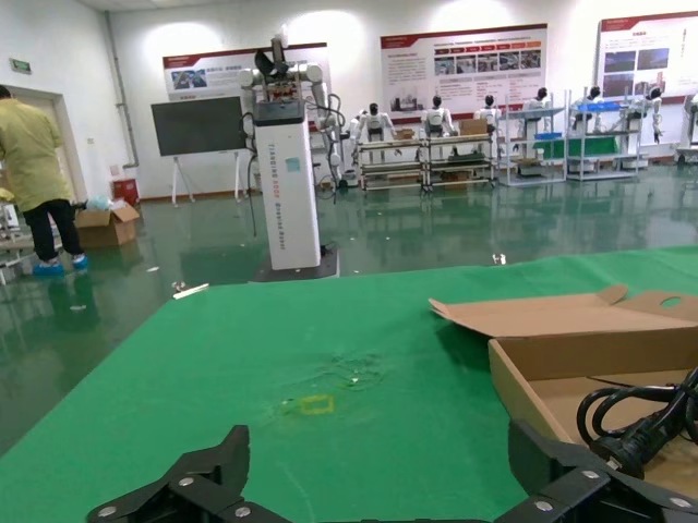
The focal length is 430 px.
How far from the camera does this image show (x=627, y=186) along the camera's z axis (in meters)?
5.034

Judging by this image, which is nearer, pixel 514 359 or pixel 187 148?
pixel 514 359

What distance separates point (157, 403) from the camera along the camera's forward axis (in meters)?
0.532

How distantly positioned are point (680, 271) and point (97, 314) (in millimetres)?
3125

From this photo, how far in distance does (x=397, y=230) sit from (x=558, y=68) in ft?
13.801

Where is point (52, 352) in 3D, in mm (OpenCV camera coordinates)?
(-1670, 531, 2411)

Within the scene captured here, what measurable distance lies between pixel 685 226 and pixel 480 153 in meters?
2.702

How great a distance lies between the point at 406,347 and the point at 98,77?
7079 millimetres

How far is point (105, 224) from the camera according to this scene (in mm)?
4535

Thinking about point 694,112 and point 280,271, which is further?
point 694,112

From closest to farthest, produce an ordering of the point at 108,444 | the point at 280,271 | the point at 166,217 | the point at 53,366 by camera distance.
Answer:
the point at 108,444 < the point at 53,366 < the point at 280,271 < the point at 166,217

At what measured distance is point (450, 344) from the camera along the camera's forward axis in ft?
2.002

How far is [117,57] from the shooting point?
628.0 cm

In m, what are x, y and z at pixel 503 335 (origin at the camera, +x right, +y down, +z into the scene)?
(0.192, 0.092, 0.521)

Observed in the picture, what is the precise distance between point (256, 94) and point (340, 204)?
2.747m

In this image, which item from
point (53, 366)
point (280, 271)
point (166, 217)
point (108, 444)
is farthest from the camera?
point (166, 217)

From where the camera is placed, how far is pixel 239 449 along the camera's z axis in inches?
6.28

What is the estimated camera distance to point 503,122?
19.334 feet

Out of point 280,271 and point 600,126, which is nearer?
point 280,271

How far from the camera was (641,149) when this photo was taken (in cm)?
605.4

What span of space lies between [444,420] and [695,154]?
745.4 cm

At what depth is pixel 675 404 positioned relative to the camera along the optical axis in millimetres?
377

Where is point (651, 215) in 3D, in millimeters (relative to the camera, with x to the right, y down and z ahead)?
(2833, -410, 3924)
